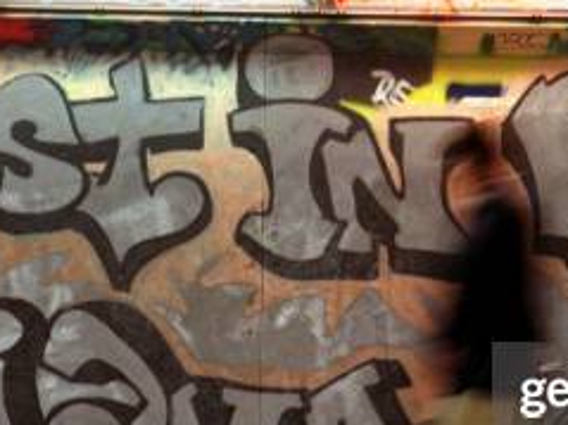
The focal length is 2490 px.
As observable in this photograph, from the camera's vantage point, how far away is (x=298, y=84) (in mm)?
15109

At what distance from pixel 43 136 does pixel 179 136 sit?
82 centimetres

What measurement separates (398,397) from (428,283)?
72 centimetres

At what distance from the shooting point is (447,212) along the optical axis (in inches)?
595

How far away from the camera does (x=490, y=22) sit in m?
15.0

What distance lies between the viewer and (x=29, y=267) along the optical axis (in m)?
15.1

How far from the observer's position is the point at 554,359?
15.0 m

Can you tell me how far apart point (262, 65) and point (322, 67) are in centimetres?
36

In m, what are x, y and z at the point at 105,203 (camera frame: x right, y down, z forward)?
(-1.08, -0.06, 15.14)

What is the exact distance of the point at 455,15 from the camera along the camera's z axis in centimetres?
1490

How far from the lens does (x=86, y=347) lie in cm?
1502

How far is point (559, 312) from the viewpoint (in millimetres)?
15071

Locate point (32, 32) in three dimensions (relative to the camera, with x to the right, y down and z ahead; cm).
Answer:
(-152, -109, 1511)

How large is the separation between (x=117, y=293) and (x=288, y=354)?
3.61ft

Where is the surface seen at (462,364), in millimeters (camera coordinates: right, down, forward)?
(939, 801, 13058)

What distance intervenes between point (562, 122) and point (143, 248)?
2668mm

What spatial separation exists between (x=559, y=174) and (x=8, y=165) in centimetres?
336

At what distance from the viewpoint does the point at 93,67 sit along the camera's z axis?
49.8 ft
